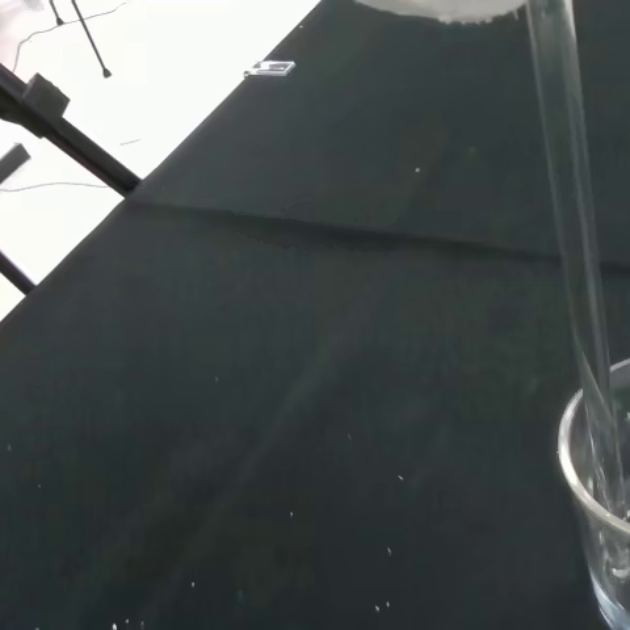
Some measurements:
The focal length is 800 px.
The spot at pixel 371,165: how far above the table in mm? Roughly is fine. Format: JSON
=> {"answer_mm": 0}
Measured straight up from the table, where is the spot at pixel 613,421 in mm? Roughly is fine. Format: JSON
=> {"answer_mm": 78}
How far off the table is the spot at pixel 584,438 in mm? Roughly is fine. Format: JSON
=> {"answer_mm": 85}
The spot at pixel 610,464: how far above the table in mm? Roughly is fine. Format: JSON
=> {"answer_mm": 59}
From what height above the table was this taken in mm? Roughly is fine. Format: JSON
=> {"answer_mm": 308}
